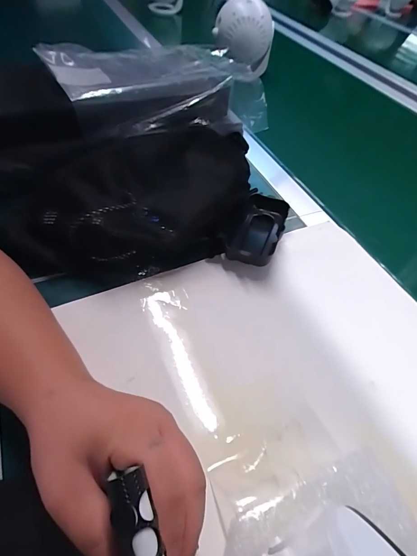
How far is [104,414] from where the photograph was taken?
0.166 m

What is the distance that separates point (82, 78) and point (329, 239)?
0.338 m

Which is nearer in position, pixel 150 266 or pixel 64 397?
pixel 64 397

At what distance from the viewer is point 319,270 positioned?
34.7cm

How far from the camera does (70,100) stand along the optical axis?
12.72 inches

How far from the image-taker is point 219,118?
0.416 metres

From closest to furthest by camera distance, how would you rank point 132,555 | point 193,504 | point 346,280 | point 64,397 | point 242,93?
point 132,555, point 193,504, point 64,397, point 346,280, point 242,93

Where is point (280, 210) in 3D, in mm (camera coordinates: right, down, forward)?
(87, -81, 379)

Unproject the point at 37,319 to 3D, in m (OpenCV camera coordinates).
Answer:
(-0.127, 0.031, 0.236)

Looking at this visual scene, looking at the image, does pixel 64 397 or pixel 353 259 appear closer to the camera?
pixel 64 397

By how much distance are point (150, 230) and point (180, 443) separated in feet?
0.651

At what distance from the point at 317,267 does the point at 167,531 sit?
281 mm

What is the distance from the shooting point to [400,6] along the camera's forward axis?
114.7 centimetres

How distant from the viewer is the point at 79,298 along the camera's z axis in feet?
0.970

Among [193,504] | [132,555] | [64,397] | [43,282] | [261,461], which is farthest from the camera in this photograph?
[43,282]

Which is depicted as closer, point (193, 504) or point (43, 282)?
point (193, 504)

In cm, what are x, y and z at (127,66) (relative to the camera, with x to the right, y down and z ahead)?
(-10.8, -28.2, 42.2)

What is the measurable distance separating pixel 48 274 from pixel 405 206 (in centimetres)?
75.9

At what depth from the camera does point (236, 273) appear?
332 mm

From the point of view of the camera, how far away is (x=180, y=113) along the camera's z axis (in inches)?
14.98

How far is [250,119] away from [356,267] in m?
0.248

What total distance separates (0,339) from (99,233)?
5.03 inches

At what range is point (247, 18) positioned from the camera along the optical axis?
0.585m
